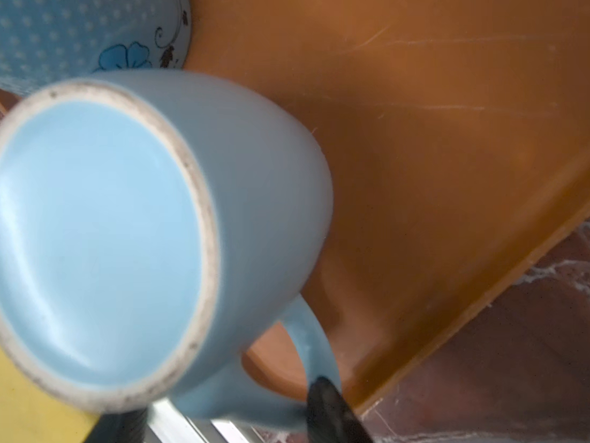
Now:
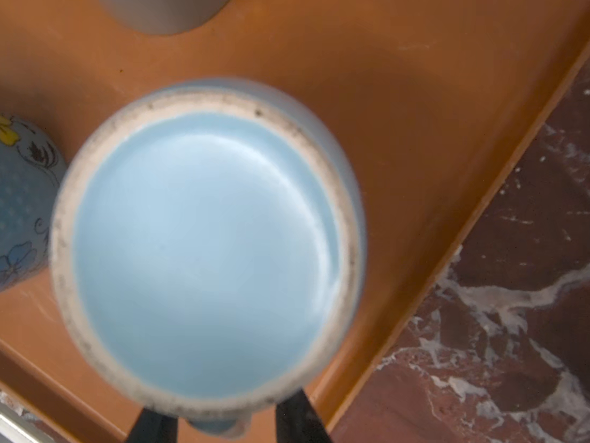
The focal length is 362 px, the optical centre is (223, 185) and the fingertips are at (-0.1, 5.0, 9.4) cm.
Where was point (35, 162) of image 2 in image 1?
out of view
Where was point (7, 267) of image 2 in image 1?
[123, 66]
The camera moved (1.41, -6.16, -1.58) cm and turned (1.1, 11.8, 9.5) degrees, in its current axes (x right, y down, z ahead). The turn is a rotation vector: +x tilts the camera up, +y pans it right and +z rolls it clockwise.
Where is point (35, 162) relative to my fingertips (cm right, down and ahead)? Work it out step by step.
Same point in image 1: out of view, so can't triangulate
Estimated depth ≈ 15.4 cm
Right of the camera = (x - centre x) · depth / focal length = (35 - 223) · 15.4 / 362 = -8.0 cm
Down from the camera = (y - centre y) · depth / focal length = (162 - 185) · 15.4 / 362 = -1.0 cm
From the fingertips = (right, down, depth) - fingertips = (-8.0, -1.0, 15.4) - (-0.1, 5.0, 9.4) = (-7.9, -6.0, 6.0) cm
Between the fingers? no
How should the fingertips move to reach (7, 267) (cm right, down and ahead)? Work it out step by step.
Same point in image 1: (123, 66)
Lens distortion: small
Without the rotation = (123, 66) rotated by (-1.1, -11.8, -9.5) degrees = (18, 89)
Shift in y = 89 - 267 = -178 px
Pixels from centre = 89 - 185 = -96 px
Depth = (focal length · move down - pixels from centre · move ahead) / shift = (362 · (-6.16) - (-96) · (-1.58)) / (-178) = (-2229.92 - 151.68) / (-178) = -2381.6 / (-178) = 13.4 cm
Right of the camera ≈ -8.0 cm
Down from the camera ≈ 2.8 cm
From the fingertips = (right, down, depth) - fingertips = (-8.0, 2.8, 13.4) - (-0.1, 5.0, 9.4) = (-7.9, -2.2, 4.0) cm
Between the fingers? no
